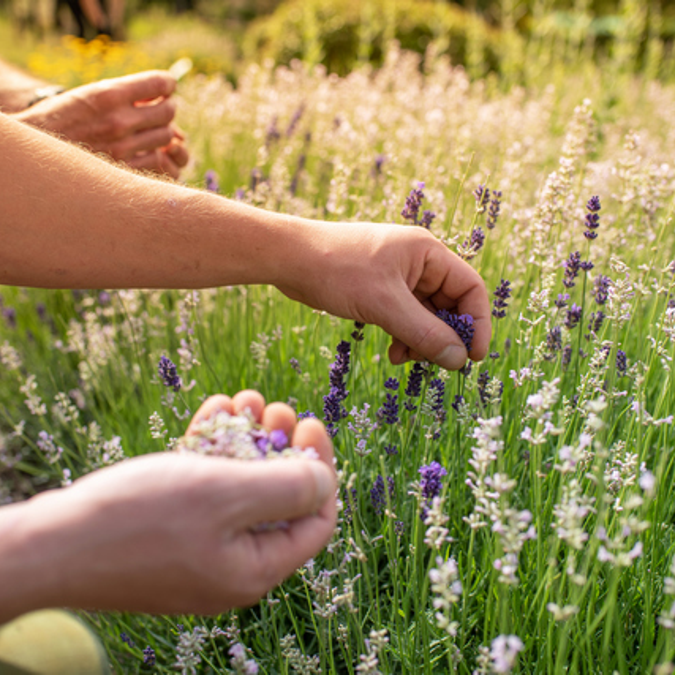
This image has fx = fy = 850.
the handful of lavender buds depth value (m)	0.47
